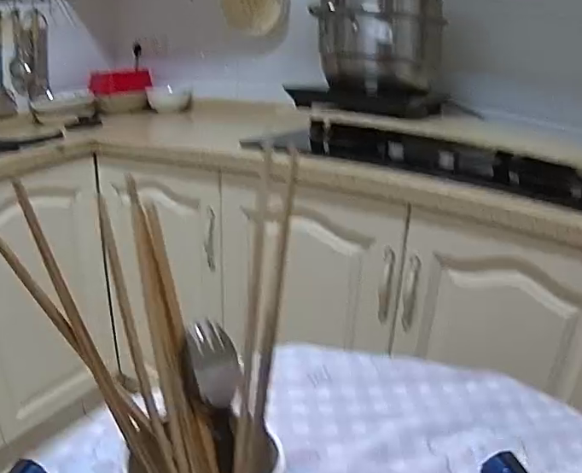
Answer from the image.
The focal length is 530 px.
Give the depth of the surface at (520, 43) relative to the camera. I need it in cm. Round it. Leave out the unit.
119

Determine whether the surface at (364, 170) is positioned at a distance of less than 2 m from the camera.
yes

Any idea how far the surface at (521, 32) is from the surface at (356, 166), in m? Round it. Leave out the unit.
0.66

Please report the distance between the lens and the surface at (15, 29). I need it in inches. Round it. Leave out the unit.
59

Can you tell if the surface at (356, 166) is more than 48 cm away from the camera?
yes

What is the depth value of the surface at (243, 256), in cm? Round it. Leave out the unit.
111

